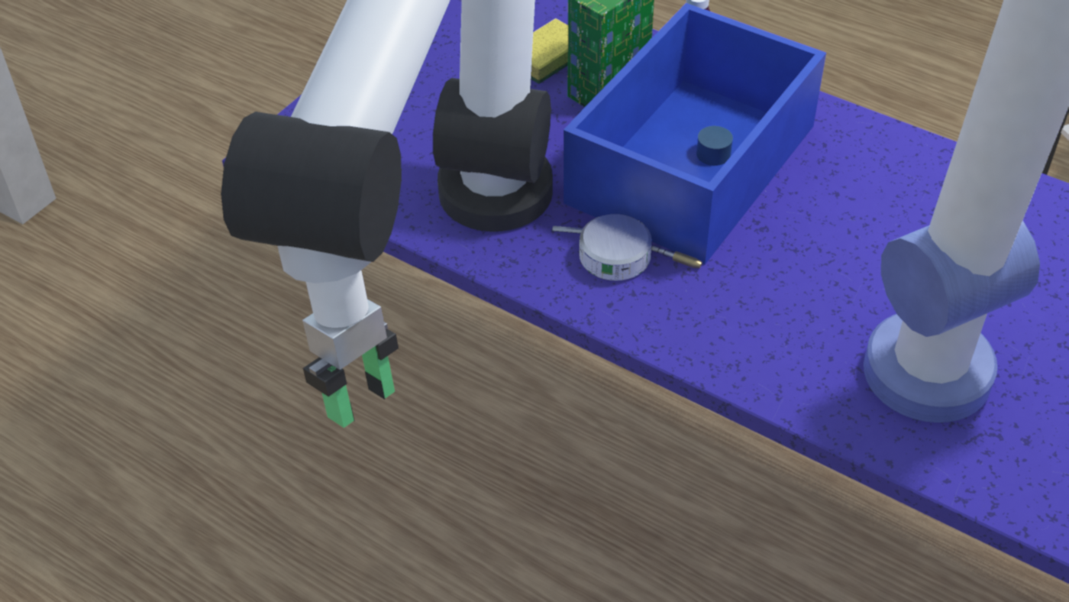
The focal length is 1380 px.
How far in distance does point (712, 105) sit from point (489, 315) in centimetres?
81.6

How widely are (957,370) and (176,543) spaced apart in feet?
4.291

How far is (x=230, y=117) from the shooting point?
2.936 m

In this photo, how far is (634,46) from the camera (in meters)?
1.810

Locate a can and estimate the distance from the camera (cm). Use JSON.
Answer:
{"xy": [615, 247], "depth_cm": 162.3}

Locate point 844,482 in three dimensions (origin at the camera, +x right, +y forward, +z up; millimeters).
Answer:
(511, 2277, -299)

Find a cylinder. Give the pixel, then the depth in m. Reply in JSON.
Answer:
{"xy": [714, 145], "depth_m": 1.748}

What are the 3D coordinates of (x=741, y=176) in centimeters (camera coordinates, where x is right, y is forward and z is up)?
(24.4, 163.2, 14.7)

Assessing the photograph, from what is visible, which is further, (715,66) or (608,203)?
(715,66)

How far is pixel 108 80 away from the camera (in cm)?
302.7

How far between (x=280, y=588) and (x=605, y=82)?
0.951 metres

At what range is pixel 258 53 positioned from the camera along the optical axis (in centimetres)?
308.3

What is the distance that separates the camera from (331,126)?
1142 mm

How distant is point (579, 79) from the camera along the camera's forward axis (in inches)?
71.85

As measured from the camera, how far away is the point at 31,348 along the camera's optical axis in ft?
8.209

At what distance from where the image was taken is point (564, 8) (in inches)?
78.94

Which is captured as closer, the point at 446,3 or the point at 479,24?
the point at 446,3

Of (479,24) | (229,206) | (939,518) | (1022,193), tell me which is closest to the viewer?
(229,206)

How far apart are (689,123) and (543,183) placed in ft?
0.809
